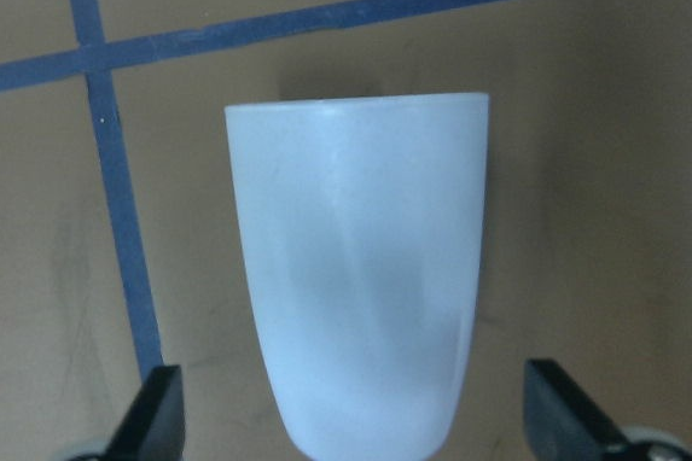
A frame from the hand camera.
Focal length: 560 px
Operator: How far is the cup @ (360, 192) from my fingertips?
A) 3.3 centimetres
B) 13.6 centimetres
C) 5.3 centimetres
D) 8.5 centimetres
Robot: C)
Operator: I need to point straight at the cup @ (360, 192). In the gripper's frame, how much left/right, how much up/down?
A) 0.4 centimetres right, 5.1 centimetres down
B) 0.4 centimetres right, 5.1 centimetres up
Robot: B)
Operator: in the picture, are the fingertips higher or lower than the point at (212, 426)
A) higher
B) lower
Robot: A)
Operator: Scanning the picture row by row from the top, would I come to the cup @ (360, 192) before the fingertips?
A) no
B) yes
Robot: B)
